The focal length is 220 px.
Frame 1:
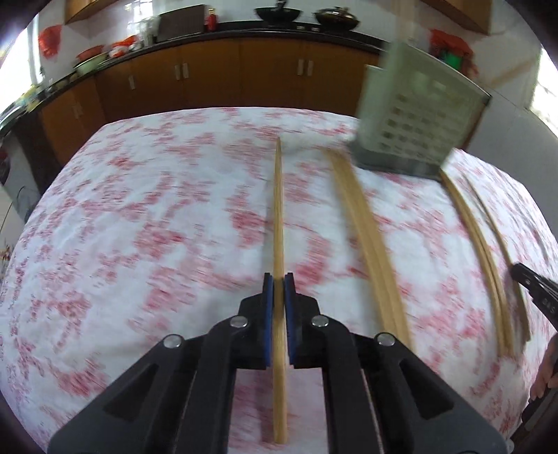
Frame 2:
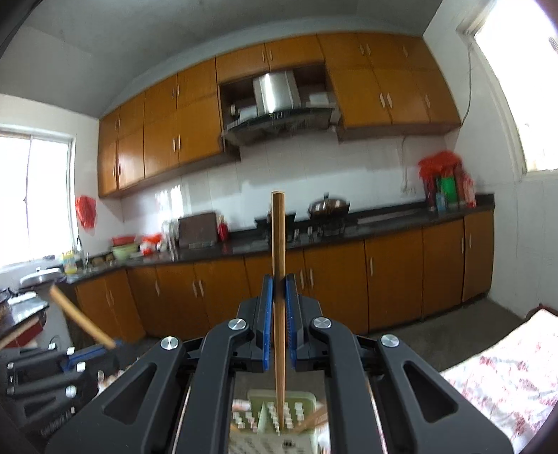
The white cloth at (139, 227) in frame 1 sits 14.3 cm from the camera.
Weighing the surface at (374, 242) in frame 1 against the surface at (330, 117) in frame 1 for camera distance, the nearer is the surface at (374, 242) in frame 1.
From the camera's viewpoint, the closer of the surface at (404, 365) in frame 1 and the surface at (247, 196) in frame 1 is the surface at (404, 365) in frame 1.
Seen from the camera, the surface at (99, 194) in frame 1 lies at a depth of 16.3 cm.
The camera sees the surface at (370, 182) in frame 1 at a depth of 19.4 cm.
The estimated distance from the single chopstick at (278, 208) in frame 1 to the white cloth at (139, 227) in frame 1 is 11.1 cm.
